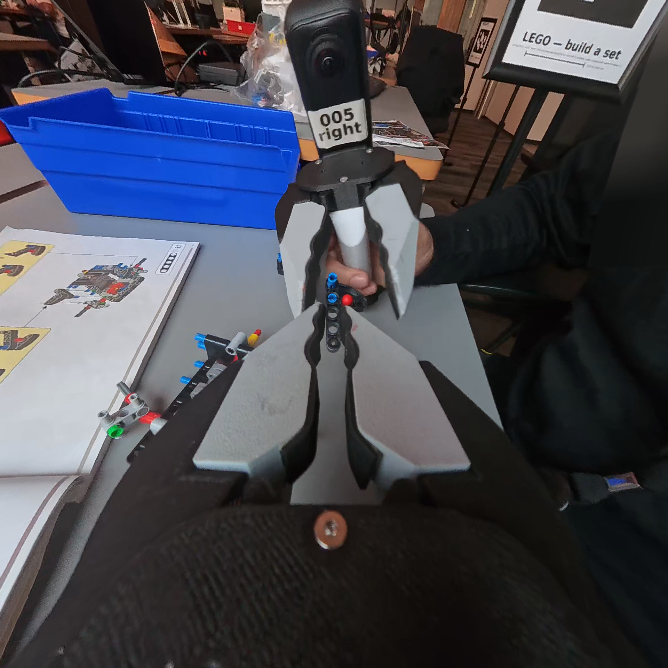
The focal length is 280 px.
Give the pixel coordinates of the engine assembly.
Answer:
[213, 365]

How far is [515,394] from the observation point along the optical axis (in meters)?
0.255

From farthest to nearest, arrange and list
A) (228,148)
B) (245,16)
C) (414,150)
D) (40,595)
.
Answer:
(245,16), (414,150), (228,148), (40,595)

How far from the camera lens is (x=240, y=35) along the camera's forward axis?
3.348m

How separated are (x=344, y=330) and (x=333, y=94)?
16.3 cm

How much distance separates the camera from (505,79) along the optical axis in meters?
0.501

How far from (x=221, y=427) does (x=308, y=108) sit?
0.696 ft

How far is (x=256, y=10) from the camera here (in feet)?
13.946

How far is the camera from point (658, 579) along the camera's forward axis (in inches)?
6.00

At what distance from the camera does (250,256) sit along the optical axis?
331 millimetres

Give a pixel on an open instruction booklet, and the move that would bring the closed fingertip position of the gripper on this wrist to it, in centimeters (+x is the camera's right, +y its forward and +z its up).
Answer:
[72, 325], offset (-21.1, 7.4, -0.8)

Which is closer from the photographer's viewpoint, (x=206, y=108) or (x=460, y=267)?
(x=460, y=267)

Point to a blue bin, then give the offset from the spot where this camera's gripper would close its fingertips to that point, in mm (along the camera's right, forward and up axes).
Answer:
(162, 162), offset (-190, 160, 176)

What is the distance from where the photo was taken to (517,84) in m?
0.503

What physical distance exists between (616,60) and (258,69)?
1.982 feet

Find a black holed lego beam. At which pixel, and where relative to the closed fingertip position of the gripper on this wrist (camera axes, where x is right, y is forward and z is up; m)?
(333, 327), offset (0.000, -0.012, -0.012)

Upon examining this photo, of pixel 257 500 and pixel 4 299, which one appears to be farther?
pixel 4 299

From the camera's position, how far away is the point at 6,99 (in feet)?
4.376

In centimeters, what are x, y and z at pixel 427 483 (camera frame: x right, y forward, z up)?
(2.0, 6.1, -3.3)

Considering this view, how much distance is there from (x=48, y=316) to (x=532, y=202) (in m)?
0.491

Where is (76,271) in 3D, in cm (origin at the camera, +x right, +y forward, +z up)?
(-25.2, 27.3, 6.1)
